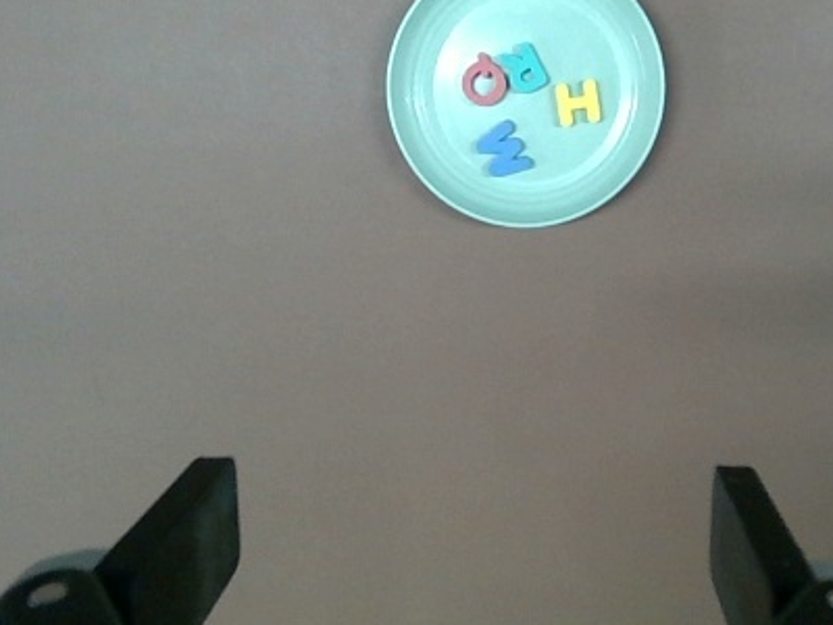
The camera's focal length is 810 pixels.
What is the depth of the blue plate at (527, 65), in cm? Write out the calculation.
Actual size ≈ 19.8 cm
Edges: (388, 86), (663, 86)
Apparent size = 663 - 388 = 275 px
Depth = focal length × actual size / apparent size = 810 × 19.8 / 275 = 58.3 cm
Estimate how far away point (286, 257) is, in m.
0.63
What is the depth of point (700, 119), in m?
0.60
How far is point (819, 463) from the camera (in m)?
0.63
